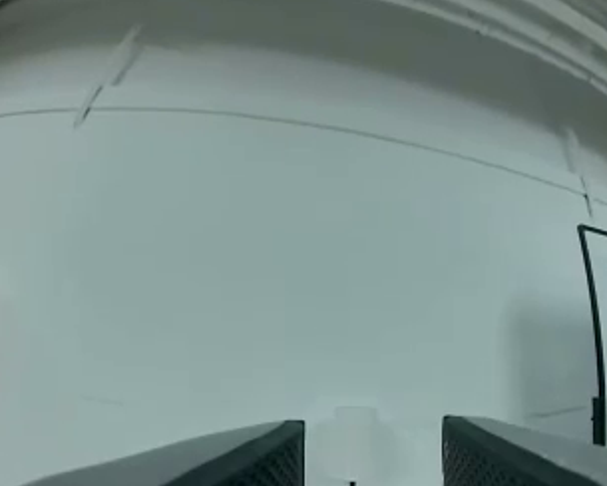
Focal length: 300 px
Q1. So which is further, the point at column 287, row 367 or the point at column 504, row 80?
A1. the point at column 504, row 80

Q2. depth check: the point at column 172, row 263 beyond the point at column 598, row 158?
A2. no

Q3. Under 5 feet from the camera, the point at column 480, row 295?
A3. yes

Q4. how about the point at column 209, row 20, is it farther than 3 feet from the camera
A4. yes

